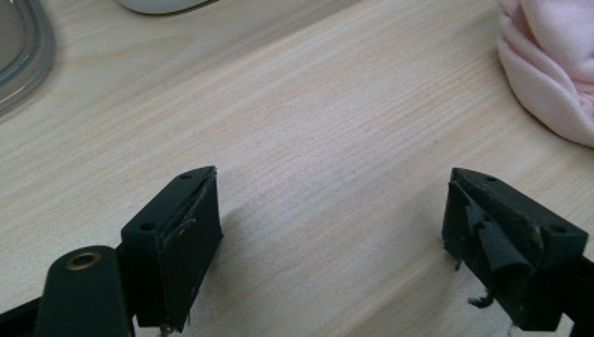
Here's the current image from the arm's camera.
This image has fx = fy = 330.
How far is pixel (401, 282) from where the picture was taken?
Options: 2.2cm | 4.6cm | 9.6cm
9.6cm
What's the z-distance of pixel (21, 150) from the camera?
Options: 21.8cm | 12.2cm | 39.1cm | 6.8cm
12.2cm
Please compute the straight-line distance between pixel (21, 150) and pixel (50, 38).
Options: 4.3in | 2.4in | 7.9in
2.4in
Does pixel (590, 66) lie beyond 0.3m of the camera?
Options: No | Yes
No
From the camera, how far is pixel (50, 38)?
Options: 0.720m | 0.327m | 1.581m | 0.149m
0.149m
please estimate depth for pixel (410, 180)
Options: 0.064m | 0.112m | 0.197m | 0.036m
0.112m
